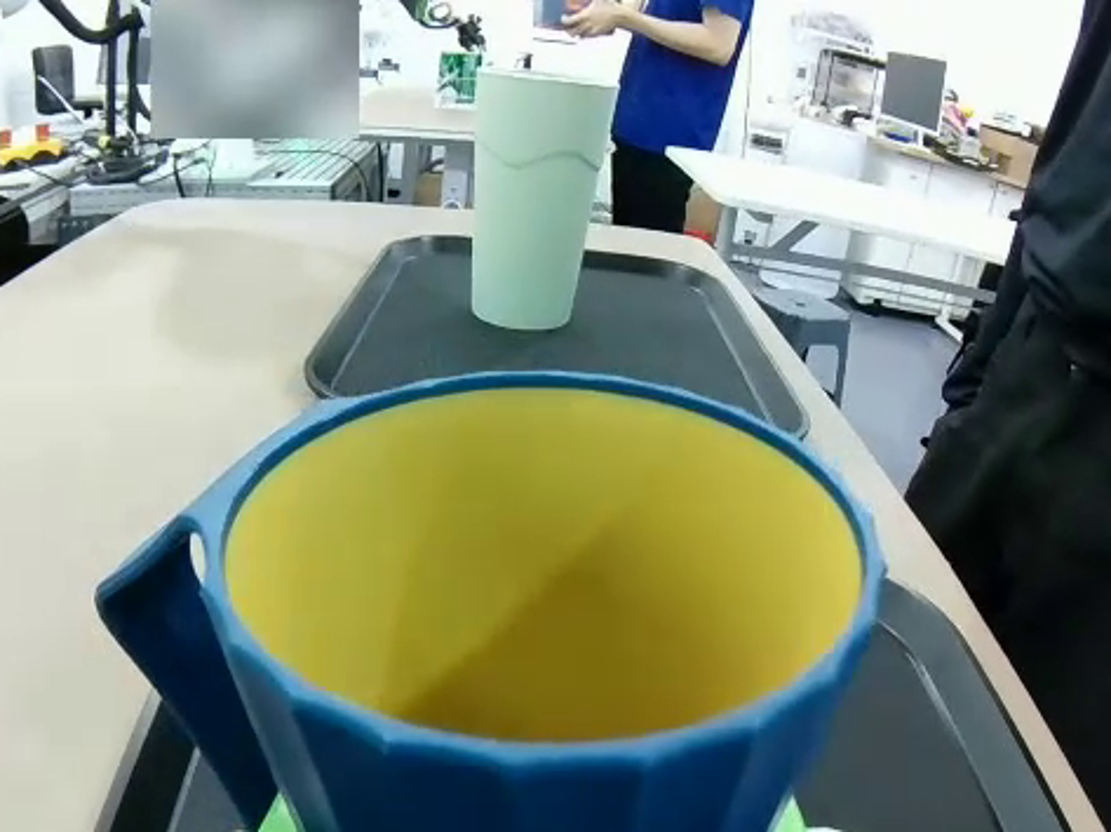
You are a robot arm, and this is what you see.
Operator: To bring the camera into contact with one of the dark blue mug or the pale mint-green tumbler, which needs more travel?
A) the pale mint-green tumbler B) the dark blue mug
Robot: A
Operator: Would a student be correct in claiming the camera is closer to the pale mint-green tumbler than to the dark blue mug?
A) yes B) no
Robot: B
